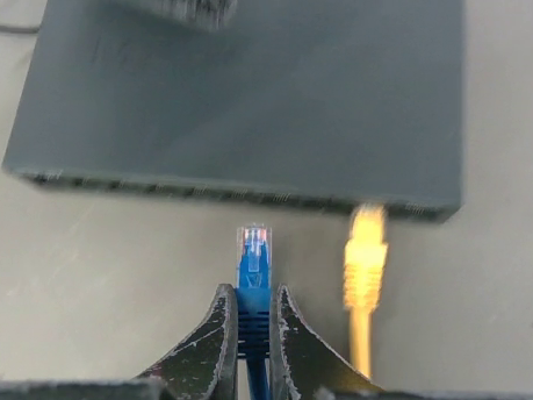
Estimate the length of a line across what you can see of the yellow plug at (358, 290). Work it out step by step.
True size ~ 1.3 cm
Edge pixels: (342, 288), (381, 293)
Size in the image = sqrt((381 - 342)**2 + (293 - 288)**2) = 39 px
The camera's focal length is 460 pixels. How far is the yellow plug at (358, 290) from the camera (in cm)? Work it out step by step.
Distance from the camera = focal length * true size / size in the image = 460 * 1.3 / 39 = 15.3 cm
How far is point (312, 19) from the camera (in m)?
0.164
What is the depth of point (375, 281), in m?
0.151
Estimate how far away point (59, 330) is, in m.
0.168
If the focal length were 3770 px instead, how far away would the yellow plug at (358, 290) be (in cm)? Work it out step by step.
Distance from the camera = focal length * true size / size in the image = 3770 * 1.3 / 39 = 125.7 cm
